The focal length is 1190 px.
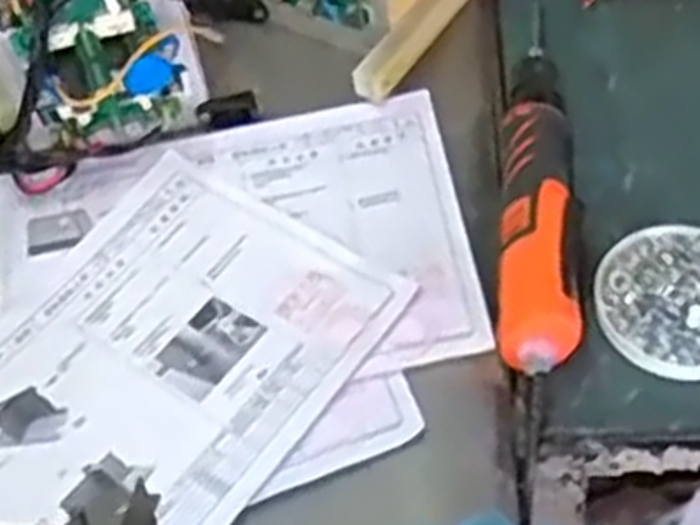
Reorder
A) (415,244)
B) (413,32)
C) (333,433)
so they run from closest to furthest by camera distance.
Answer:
(333,433)
(415,244)
(413,32)

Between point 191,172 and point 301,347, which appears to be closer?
point 301,347

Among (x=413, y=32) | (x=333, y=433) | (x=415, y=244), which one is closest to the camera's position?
(x=333, y=433)

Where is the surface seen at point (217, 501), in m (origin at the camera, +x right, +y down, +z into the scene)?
(-0.069, 0.124, 0.643)

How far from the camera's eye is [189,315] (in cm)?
72.6

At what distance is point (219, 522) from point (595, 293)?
9.90 inches

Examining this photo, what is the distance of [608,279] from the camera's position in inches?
27.93

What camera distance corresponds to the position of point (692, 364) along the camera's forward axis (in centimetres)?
66.9

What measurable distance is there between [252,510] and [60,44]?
0.305 meters

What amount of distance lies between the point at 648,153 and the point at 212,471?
0.366 metres

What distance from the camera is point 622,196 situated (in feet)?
2.555

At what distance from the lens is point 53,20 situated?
0.720 m

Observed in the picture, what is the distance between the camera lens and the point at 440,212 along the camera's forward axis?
743mm

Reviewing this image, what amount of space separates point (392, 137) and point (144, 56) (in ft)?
0.563

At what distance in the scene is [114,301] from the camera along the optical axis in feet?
2.441

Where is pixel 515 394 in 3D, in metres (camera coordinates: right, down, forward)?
(0.095, 0.075, 0.688)

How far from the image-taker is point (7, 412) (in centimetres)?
70.4

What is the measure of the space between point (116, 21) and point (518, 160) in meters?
0.265

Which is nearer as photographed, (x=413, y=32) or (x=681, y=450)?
(x=681, y=450)

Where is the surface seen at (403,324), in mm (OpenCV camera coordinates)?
(31, 36, 695)

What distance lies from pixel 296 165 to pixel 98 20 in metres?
0.158

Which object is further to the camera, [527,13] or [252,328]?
[527,13]

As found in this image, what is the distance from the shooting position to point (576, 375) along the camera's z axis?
67.7 centimetres
